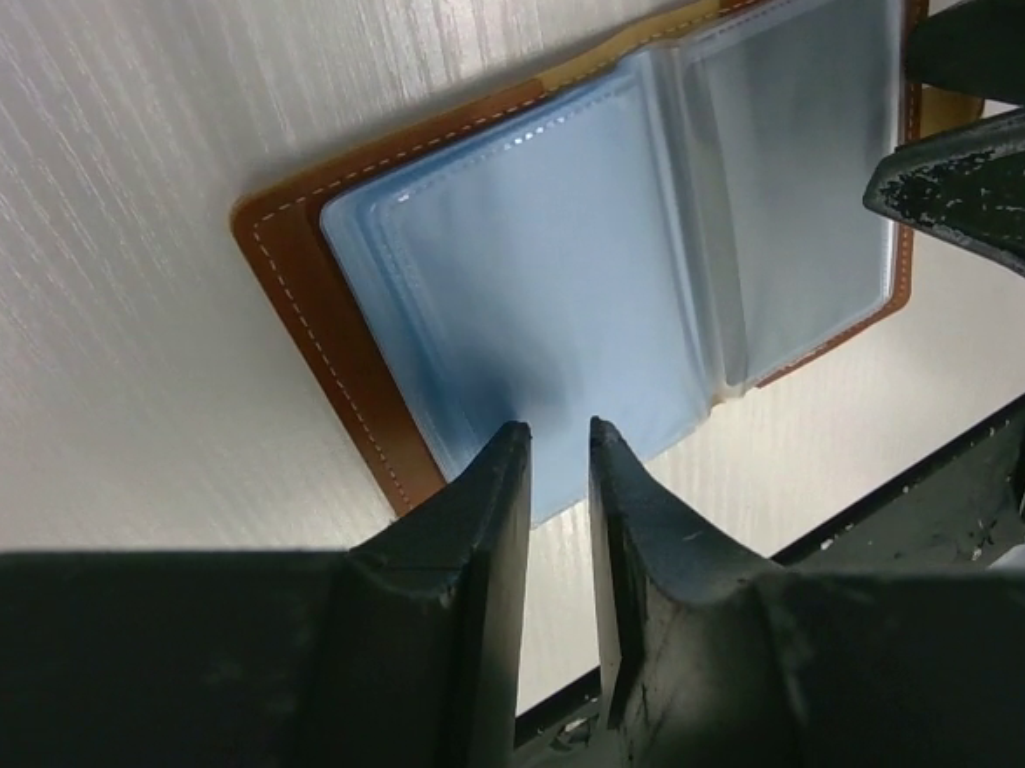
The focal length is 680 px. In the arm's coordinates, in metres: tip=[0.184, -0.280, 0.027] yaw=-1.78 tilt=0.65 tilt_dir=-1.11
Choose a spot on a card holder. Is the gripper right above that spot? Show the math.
Card holder: pixel (624, 236)
Where the gripper would land: (545, 425)
Gap right in the picture ≈ 0.019 m
Gap up in the picture ≈ 0.041 m
Picture right, in the arm's axes = (cos(yaw), sin(yaw)) = (cos(-1.78), sin(-1.78)) = (-0.208, -0.978)
Picture up, in the arm's axes = (-sin(yaw), cos(yaw)) = (0.978, -0.208)
Move = gap right × picture right + gap up × picture up = 0.019 × (-0.208, -0.978) + 0.041 × (0.978, -0.208) = (0.036, -0.027) m
Target = tip + move = (0.184, -0.280) + (0.036, -0.027) = (0.220, -0.307) m
Length of the move = √(0.036² + (-0.027)²) = 0.045 m
Lined up (within 0.02 m)? 0.045 ≥ 0.02, so no
